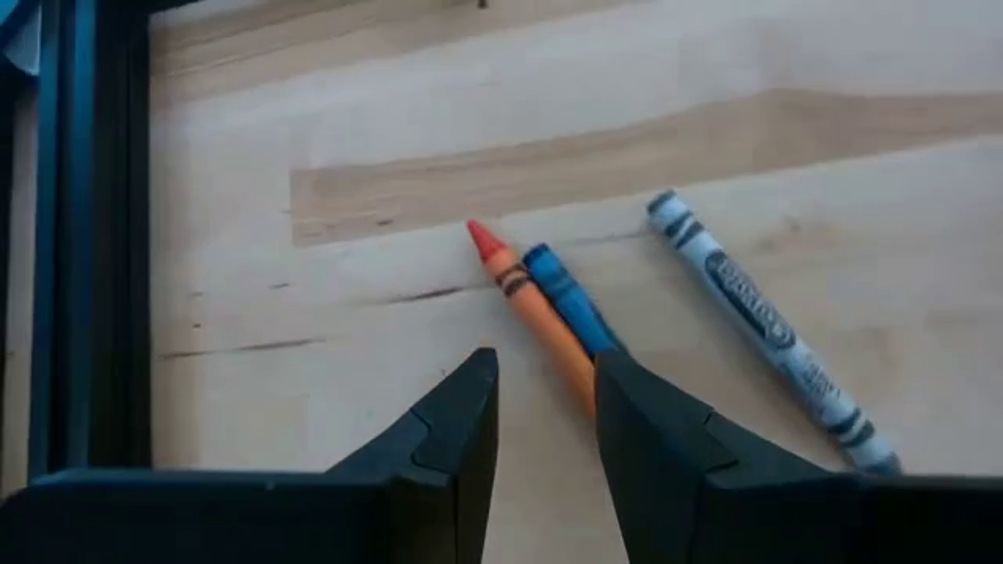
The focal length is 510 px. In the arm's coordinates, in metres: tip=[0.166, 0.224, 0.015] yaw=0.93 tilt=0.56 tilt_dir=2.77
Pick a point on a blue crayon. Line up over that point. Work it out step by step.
Blue crayon: pixel (566, 295)
Spot straight below the gripper: (559, 376)
Gap right in the image ≈ 0.002 m
Gap up in the image ≈ 0.020 m
Image right, in the arm's axes = (cos(yaw), sin(yaw)) = (cos(0.93), sin(0.93)) = (0.598, 0.802)
Image up, in the arm's axes = (-sin(yaw), cos(yaw)) = (-0.802, 0.598)
Move = gap right × image right + gap up × image up = 0.002 × (0.598, 0.802) + 0.020 × (-0.802, 0.598) = (-0.015, 0.014) m
Goal = tip + move = (0.166, 0.224) + (-0.015, 0.014) = (0.151, 0.238) m
Length of the move = √((-0.015)² + 0.014²) = 0.021 m
Lined up before the move (within 0.02 m)? 0.021 ≥ 0.02, so no
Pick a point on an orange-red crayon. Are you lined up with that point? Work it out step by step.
Orange-red crayon: pixel (503, 265)
Spot straight below the gripper: (559, 376)
Gap right in the image ≈ -0.014 m
Gap up in the image ≈ 0.028 m
Image right, in the arm's axes = (cos(yaw), sin(yaw)) = (cos(0.93), sin(0.93)) = (0.598, 0.802)
Image up, in the arm's axes = (-sin(yaw), cos(yaw)) = (-0.802, 0.598)
Move = gap right × image right + gap up × image up = -0.014 × (0.598, 0.802) + 0.028 × (-0.802, 0.598) = (-0.031, 0.006) m
Goal = tip + move = (0.166, 0.224) + (-0.031, 0.006) = (0.135, 0.230) m
Length of the move = √((-0.031)² + 0.006²) = 0.032 m
Lined up (within 0.02 m)? 0.032 ≥ 0.02, so no
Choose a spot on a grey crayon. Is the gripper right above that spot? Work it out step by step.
Grey crayon: pixel (834, 409)
Spot straight below the gripper: (559, 376)
Gap right in the image ≈ 0.065 m
Gap up in the image ≈ -0.008 m
Image right, in the arm's axes = (cos(yaw), sin(yaw)) = (cos(0.93), sin(0.93)) = (0.598, 0.802)
Image up, in the arm's axes = (-sin(yaw), cos(yaw)) = (-0.802, 0.598)
Move = gap right × image right + gap up × image up = 0.065 × (0.598, 0.802) + (-0.008) × (-0.802, 0.598) = (0.045, 0.047) m
Goal = tip + move = (0.166, 0.224) + (0.045, 0.047) = (0.211, 0.271) m
Length of the move = √(0.045² + 0.047²) = 0.065 m
Lined up (within 0.02 m)? 0.065 ≥ 0.02, so no
